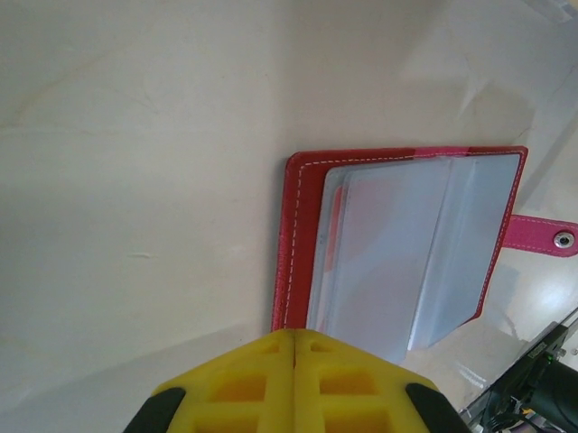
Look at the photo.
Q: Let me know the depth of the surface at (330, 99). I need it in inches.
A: Depth: 4.0 in.
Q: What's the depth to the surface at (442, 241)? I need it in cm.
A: It's 15.3 cm away.
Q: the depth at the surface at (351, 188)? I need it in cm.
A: About 10.7 cm.
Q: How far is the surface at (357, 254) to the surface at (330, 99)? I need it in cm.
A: I'd say 5.1 cm.
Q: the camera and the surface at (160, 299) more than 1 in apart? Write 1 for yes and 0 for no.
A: 1
